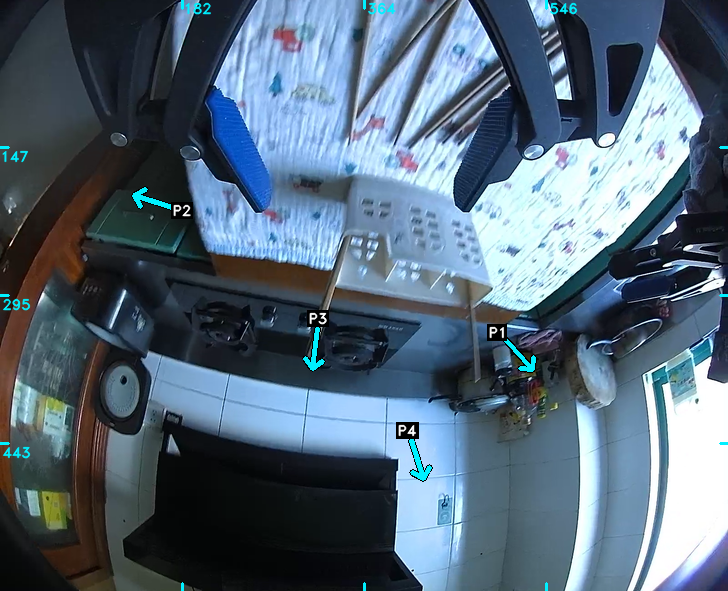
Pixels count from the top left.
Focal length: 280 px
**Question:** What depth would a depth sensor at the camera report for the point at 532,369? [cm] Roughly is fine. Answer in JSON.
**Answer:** {"value_cm": 89}

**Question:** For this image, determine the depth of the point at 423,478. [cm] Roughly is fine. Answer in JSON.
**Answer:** {"value_cm": 94}

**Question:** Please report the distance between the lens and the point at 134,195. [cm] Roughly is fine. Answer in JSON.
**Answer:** {"value_cm": 66}

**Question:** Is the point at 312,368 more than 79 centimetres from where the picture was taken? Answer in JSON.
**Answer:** {"value": true}

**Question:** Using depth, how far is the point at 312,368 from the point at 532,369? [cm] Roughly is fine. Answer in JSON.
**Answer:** {"value_cm": 87}

